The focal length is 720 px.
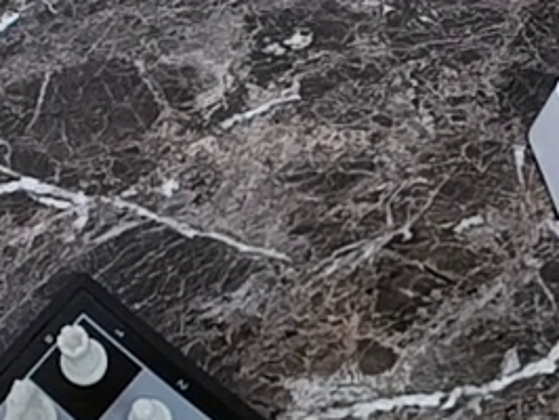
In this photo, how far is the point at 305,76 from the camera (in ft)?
1.18

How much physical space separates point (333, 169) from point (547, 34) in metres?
0.17

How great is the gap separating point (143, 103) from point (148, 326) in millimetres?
119

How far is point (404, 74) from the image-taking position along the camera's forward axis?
14.40 inches

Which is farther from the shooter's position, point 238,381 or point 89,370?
point 238,381

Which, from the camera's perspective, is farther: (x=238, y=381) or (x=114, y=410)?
(x=238, y=381)

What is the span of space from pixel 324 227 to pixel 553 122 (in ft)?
0.39

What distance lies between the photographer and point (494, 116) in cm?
35.7

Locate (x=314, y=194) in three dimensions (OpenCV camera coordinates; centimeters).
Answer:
(1.6, -0.7, 32.5)

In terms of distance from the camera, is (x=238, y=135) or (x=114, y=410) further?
(x=238, y=135)

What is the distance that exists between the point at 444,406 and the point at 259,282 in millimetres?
92

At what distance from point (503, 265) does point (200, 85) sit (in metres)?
0.17

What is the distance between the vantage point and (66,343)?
0.780ft

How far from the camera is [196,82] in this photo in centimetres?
35.2

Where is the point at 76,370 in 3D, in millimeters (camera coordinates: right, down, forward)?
(-75, 56, 251)

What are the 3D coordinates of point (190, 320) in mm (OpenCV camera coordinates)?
(-37, 44, 291)

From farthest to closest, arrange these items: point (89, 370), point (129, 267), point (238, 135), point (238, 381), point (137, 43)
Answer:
point (137, 43) > point (238, 135) > point (129, 267) > point (238, 381) > point (89, 370)

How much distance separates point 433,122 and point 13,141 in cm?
20.4

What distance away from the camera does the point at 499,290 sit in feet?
1.01

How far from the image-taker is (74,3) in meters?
0.37

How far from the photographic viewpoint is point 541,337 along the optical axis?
0.30m

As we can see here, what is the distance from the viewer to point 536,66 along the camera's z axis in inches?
14.95

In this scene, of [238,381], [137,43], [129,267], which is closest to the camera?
[238,381]
